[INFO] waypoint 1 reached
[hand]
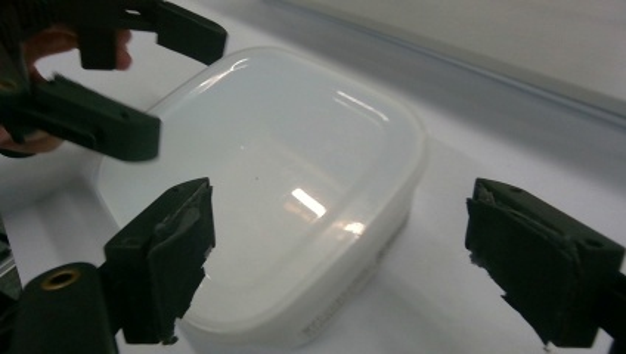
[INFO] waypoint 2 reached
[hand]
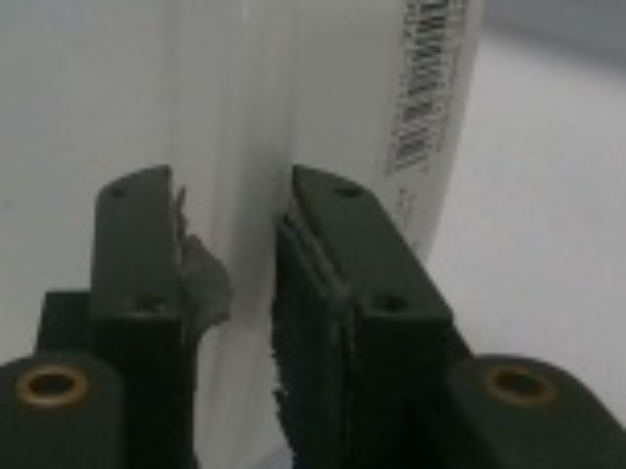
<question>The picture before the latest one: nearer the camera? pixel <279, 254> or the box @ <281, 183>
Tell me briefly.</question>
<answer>Of pixel <279, 254> and the box @ <281, 183>, nearest the camera position is pixel <279, 254>.</answer>
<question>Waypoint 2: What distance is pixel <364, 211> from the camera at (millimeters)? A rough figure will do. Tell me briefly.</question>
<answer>The distance between the lens and pixel <364, 211> is 96mm.</answer>
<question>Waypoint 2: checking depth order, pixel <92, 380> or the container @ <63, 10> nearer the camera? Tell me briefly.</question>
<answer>Of pixel <92, 380> and the container @ <63, 10>, the lower depth value goes to pixel <92, 380>.</answer>
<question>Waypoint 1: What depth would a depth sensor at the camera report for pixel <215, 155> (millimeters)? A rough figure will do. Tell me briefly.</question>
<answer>Relative to the camera, pixel <215, 155> sits at a depth of 225mm.</answer>
